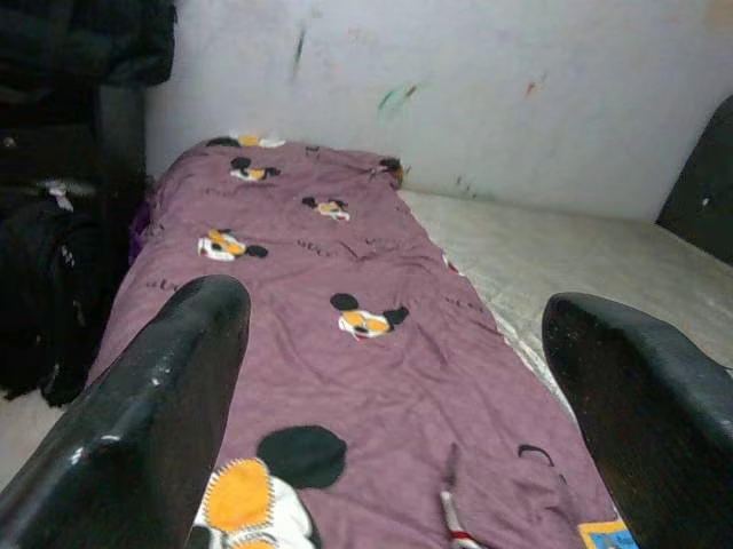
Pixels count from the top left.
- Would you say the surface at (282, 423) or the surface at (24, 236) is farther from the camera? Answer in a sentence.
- I'd go with the surface at (24, 236).
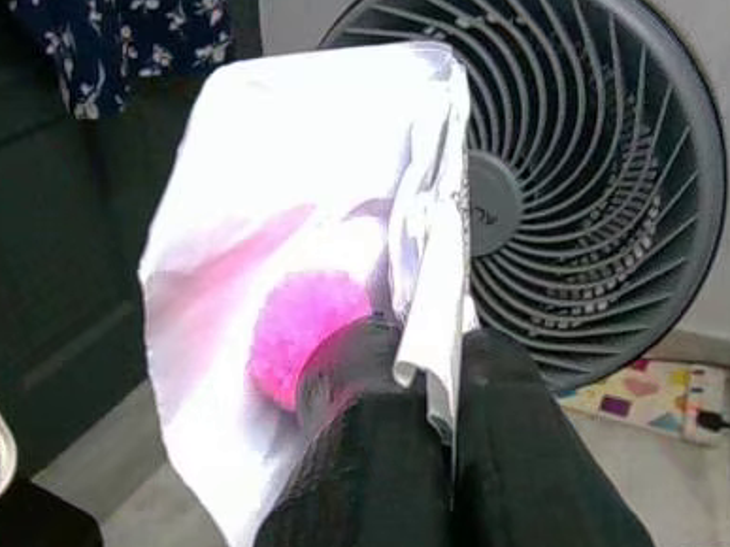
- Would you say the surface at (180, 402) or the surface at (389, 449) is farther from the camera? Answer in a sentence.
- I'd go with the surface at (180, 402).
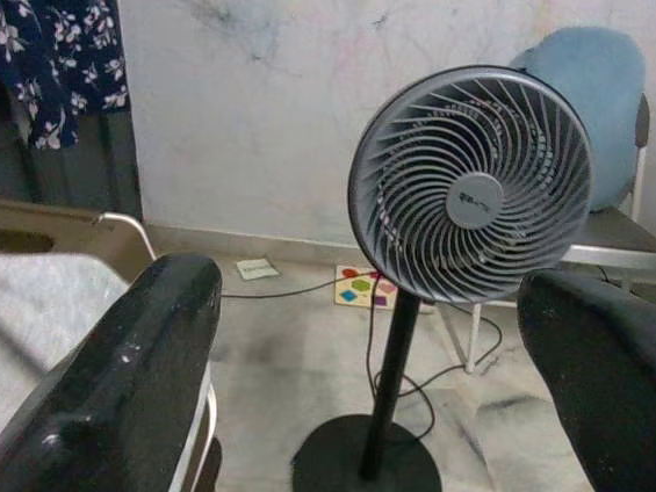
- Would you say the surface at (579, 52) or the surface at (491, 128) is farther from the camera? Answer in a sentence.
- I'd go with the surface at (579, 52).
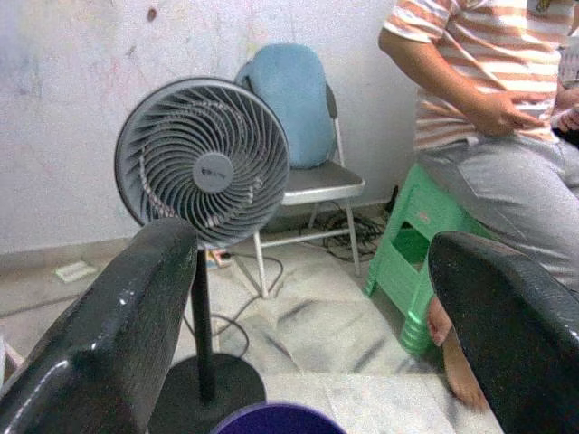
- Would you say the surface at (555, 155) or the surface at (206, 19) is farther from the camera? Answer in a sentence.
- I'd go with the surface at (206, 19).
